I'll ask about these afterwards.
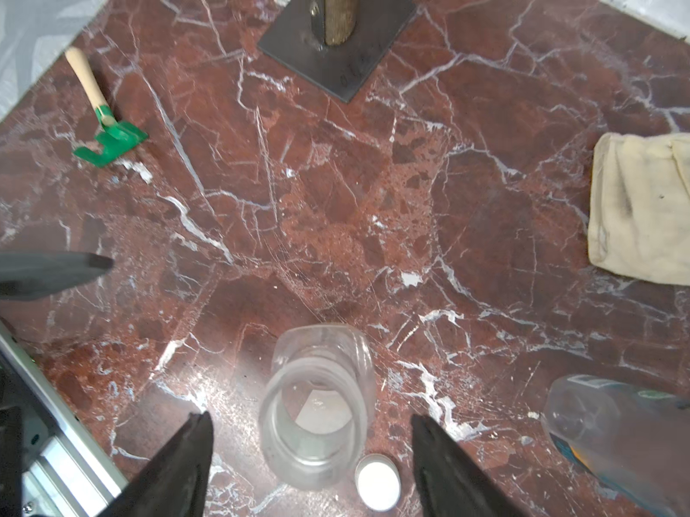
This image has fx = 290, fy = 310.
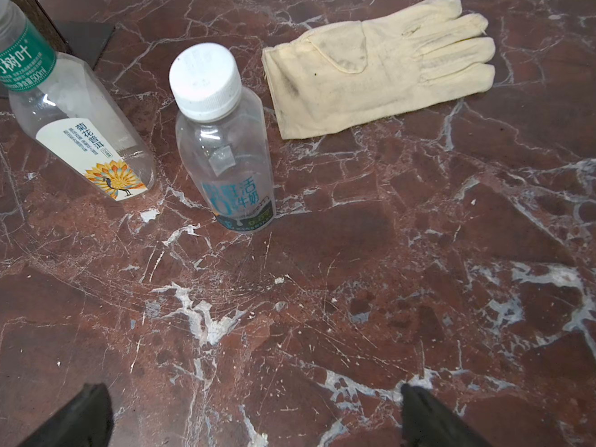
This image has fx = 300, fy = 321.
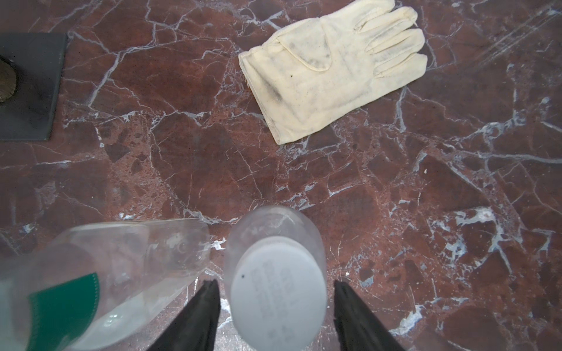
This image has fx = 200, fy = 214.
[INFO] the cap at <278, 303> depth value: 7.9 centimetres
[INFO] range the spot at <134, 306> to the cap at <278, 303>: 8.8 centimetres
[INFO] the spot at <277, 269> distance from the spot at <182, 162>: 21.4 centimetres
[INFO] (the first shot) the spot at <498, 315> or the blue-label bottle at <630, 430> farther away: The spot at <498, 315>
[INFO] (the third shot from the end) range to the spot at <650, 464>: 20.2 centimetres
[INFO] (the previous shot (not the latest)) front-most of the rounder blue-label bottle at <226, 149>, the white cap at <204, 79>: The white cap
